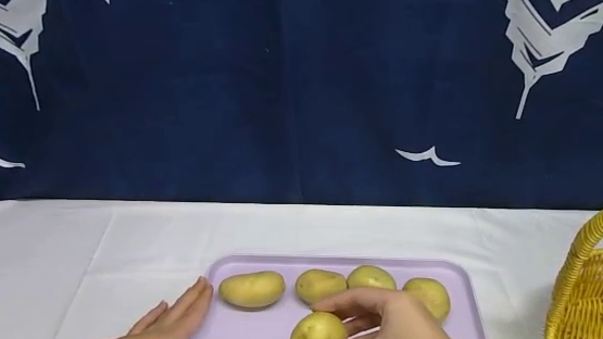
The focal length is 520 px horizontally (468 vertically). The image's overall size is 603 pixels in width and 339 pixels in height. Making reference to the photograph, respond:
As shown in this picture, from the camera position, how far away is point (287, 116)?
602 mm

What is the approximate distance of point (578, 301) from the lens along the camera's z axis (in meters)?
0.550

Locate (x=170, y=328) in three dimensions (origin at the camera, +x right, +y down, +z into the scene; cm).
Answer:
(-12.4, 17.0, 50.7)

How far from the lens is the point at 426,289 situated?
538 millimetres

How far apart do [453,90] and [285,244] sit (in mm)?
291

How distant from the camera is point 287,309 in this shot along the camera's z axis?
568 mm

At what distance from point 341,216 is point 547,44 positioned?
13.51 inches

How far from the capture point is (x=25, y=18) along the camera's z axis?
1.815 feet

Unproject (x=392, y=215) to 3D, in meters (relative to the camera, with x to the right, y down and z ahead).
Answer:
(0.125, 0.069, 0.698)

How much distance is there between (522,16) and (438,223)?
0.309 m

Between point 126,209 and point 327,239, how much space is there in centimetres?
26.9

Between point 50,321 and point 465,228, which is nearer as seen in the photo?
point 50,321

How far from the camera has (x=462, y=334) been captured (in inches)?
20.74

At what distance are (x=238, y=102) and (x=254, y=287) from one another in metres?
0.228

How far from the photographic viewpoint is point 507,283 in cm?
58.7

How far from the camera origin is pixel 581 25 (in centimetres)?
50.2

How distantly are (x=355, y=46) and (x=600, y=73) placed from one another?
0.875 ft

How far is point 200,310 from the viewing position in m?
0.537

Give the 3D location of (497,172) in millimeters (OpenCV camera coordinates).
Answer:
(260, 4, 668)
